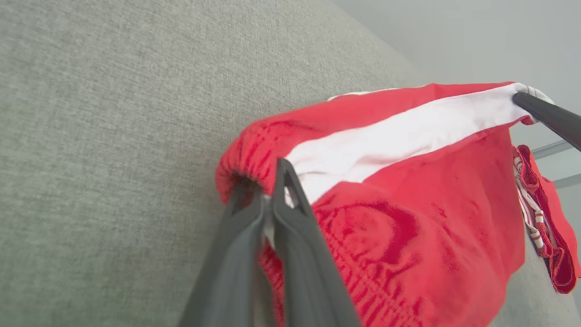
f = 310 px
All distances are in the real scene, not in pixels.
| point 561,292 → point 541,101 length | 290 millimetres |
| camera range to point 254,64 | 185 millimetres |
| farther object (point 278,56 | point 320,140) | Point 278,56 |
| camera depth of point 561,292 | 403 millimetres |
